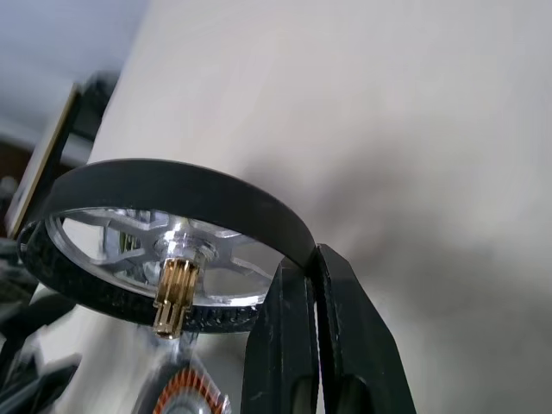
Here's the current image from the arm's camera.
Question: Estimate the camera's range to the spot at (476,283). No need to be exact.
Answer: Around 11 centimetres

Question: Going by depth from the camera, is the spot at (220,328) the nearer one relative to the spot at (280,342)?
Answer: No

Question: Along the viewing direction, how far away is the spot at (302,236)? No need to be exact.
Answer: Around 9 centimetres

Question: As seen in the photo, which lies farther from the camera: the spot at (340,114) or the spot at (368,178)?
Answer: The spot at (340,114)

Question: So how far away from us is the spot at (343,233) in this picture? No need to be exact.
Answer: Around 15 centimetres

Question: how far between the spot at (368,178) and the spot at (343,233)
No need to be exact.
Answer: Around 3 centimetres

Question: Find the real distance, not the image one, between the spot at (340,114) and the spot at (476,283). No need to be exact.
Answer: Around 11 centimetres

